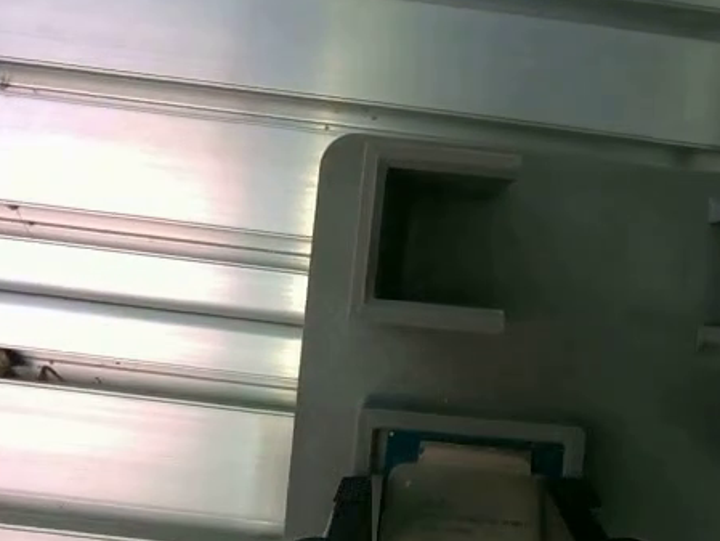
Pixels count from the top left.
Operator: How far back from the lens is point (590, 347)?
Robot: Roughly 168 mm from the viewpoint.
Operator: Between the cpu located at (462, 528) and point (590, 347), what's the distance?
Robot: Approximately 58 mm.
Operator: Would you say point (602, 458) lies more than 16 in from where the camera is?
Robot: nope
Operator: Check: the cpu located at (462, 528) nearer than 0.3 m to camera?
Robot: yep
